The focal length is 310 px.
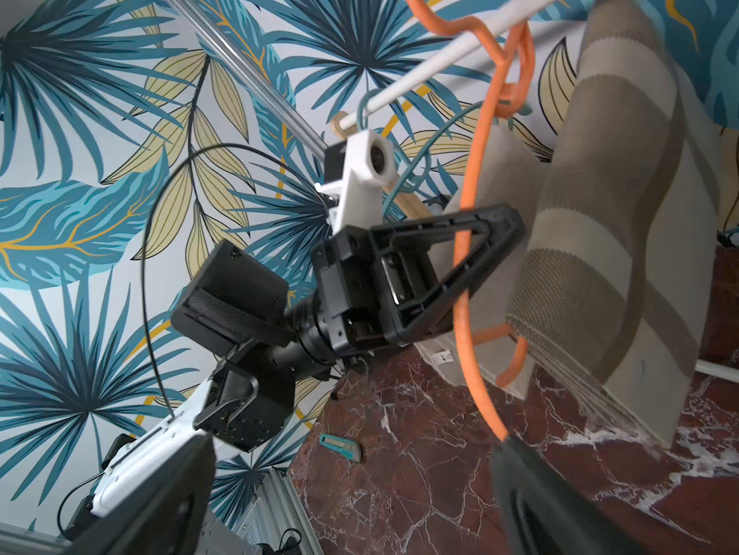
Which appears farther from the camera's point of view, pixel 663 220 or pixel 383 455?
pixel 383 455

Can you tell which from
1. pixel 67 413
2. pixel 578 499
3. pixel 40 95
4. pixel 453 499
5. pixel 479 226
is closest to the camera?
pixel 578 499

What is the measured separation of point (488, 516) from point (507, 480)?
0.460 meters

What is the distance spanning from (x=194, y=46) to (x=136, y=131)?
0.729ft

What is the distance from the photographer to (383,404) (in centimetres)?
71.3

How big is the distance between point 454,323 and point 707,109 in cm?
40.0

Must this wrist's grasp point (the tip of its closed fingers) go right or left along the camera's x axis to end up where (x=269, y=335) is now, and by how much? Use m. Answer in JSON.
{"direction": "left", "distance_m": 0.068}

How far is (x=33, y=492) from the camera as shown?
1.958ft

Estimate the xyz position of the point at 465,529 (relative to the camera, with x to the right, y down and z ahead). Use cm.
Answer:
(13.8, 34.0, 46.4)

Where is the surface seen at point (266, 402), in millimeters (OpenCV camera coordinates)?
(-82, 92, 244)

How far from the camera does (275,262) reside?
0.810 m

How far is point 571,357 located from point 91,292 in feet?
2.657

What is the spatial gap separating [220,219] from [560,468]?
2.537 ft

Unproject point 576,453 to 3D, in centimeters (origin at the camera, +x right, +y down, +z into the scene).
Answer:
(27.3, 21.7, 43.4)

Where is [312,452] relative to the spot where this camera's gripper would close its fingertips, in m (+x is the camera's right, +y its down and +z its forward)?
(-0.142, 0.361, 0.689)

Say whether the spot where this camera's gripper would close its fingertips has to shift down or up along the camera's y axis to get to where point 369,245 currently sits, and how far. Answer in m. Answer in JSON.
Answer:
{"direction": "up", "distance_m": 0.067}

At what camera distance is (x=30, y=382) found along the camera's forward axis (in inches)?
22.65

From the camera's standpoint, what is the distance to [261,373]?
24.8 cm

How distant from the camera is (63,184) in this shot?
1.864ft

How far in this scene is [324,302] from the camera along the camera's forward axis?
17.7 centimetres

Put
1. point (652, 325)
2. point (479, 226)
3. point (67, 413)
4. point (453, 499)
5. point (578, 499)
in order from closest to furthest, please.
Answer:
point (578, 499), point (479, 226), point (652, 325), point (453, 499), point (67, 413)

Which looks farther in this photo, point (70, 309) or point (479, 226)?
point (70, 309)

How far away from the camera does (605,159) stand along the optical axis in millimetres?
221

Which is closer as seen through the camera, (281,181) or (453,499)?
(453,499)

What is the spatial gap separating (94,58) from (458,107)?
2.308 ft

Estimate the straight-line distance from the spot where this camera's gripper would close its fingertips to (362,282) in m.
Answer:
0.098

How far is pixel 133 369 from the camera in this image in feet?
2.180
